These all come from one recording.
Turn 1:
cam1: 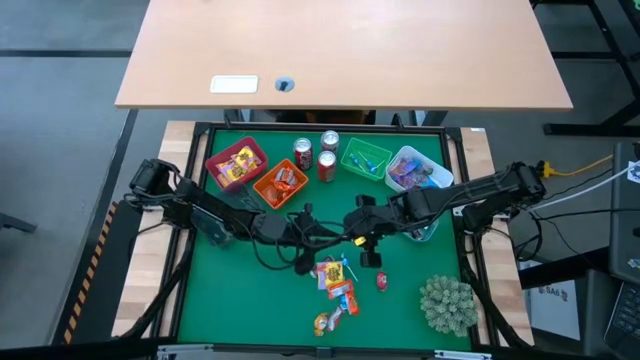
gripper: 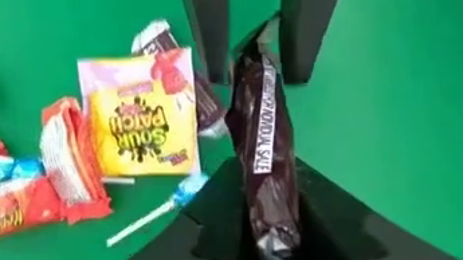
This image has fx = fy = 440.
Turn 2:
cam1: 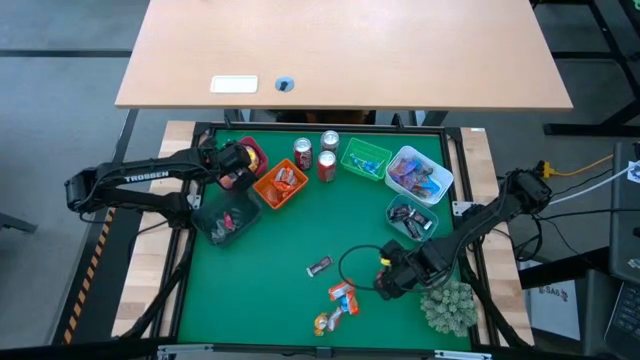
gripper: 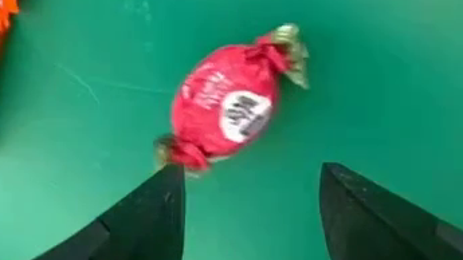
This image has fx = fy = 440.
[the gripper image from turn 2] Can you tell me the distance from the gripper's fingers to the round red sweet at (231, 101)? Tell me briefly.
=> Approximately 41 millimetres.
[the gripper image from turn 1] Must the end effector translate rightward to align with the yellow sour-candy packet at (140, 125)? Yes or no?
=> no
